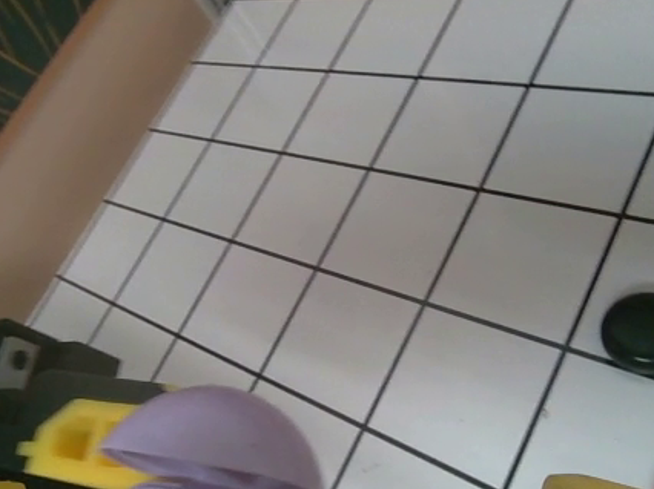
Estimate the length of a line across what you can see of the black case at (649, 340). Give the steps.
Physical span ≈ 4.8 cm
Edge pixels: (649, 292), (649, 373)
Apparent span = 373 − 292 = 81 px
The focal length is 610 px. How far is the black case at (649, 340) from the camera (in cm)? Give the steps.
Distance = focal length × physical span / apparent span = 610 × 4.8 / 81 = 36.1 cm
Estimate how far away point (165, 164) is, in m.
0.667
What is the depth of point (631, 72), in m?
0.443
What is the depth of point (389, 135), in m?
0.529
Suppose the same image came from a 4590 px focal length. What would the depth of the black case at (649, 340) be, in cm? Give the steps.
Distance = focal length × physical span / apparent span = 4590 × 4.8 / 81 = 272.0 cm
